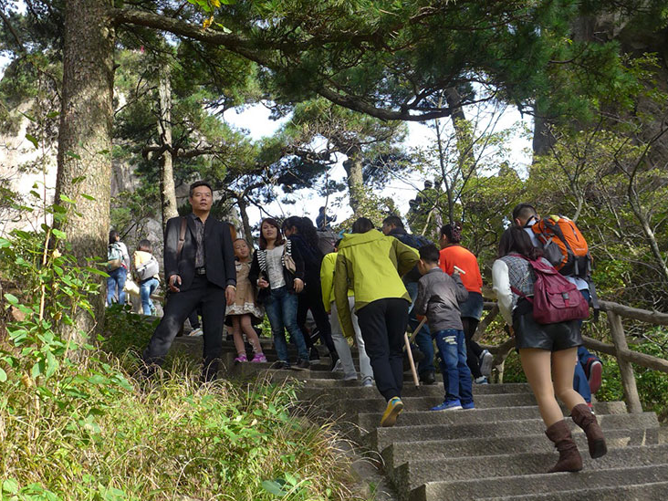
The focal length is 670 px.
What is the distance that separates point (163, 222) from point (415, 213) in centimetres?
570

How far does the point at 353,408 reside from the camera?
17.7 ft

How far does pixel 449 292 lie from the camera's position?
5.71m

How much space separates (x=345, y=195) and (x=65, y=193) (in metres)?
12.7

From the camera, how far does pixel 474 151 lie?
12.7 metres

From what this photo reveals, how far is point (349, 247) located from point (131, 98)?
11.5 metres

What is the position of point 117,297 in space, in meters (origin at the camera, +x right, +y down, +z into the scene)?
(-3.72, 0.80, 11.48)

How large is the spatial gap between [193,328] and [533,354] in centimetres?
658

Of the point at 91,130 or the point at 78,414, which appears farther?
the point at 91,130

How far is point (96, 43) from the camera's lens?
705cm

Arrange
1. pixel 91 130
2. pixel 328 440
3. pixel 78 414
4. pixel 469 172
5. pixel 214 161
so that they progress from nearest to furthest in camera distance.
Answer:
pixel 78 414 → pixel 328 440 → pixel 91 130 → pixel 469 172 → pixel 214 161

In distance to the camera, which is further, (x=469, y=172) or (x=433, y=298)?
(x=469, y=172)

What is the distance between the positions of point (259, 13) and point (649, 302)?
33.3 ft

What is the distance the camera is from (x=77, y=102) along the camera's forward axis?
269 inches

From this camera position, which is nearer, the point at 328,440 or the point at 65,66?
the point at 328,440

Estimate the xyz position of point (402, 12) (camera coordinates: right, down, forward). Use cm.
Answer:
(63, -218, 617)

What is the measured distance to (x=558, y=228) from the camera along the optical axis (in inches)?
196

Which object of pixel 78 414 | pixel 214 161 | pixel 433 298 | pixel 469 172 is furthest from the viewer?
pixel 214 161

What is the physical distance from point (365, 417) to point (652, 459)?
2134mm

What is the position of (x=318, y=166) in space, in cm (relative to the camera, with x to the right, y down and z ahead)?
(-48, -269, 2152)

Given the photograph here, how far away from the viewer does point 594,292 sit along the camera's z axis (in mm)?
5618

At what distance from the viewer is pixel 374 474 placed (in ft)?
14.9

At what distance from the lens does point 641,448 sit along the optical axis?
4.93 meters
